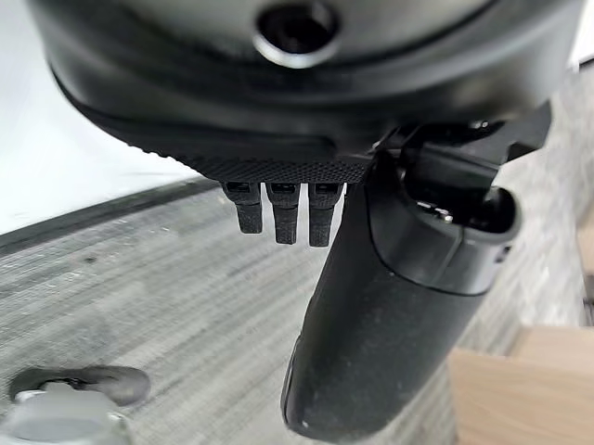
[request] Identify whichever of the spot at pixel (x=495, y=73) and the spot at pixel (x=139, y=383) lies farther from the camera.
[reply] the spot at pixel (x=139, y=383)
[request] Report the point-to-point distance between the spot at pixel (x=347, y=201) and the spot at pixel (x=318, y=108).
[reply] 1.0 in
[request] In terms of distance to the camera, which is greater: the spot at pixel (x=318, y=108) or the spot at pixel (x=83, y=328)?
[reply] the spot at pixel (x=83, y=328)
